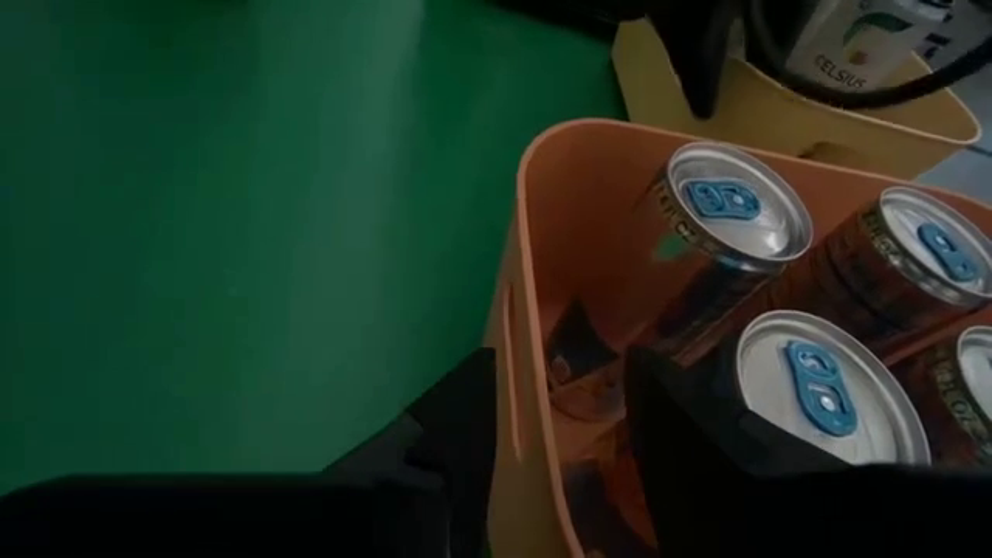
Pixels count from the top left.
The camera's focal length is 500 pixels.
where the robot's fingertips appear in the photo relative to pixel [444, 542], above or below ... Above.
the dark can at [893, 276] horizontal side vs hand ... Right.
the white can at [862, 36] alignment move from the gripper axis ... Right 19.4 cm; up 8.7 cm.
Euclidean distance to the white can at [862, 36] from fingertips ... 30.4 cm.
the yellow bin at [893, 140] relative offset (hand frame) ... Right 21.4 cm; up 3.1 cm; forward 20.1 cm.
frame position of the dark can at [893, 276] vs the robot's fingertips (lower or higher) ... Higher.
